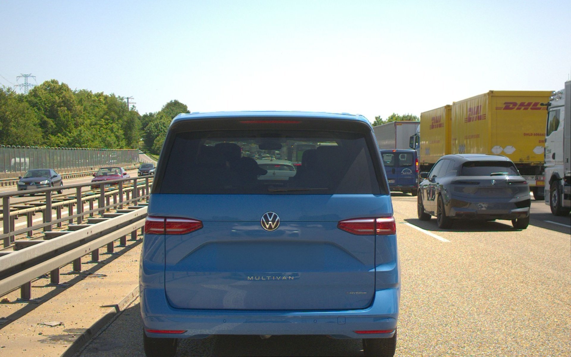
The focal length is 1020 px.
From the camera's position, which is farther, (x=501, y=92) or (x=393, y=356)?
(x=501, y=92)

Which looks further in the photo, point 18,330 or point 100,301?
point 100,301

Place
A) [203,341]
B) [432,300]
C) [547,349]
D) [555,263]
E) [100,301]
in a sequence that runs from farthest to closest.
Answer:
[555,263]
[432,300]
[100,301]
[547,349]
[203,341]

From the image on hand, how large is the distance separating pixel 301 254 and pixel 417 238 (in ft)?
44.7

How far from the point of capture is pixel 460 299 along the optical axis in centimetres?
1143

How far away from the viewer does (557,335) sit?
8.99 metres

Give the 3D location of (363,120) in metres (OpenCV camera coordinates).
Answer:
(0.58, -0.39, 7.36)

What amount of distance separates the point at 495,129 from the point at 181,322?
32.4 meters

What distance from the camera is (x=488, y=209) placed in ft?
72.2

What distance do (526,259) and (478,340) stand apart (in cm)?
763

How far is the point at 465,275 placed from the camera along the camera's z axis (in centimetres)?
1376

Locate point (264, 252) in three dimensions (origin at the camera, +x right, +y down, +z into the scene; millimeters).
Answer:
(-131, 519, 6893)

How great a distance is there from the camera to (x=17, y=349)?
308 inches

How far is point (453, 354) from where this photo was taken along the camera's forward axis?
26.7 feet

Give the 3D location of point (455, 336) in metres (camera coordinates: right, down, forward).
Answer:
(1.52, 1.42, 8.98)

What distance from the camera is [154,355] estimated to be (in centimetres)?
697

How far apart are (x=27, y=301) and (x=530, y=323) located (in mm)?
4930

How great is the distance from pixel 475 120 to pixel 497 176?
19572 millimetres

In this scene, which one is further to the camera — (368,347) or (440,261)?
(440,261)

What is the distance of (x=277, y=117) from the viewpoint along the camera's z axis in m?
7.20

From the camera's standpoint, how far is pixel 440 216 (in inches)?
1011

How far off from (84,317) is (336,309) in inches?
133

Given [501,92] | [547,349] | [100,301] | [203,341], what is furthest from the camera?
[501,92]
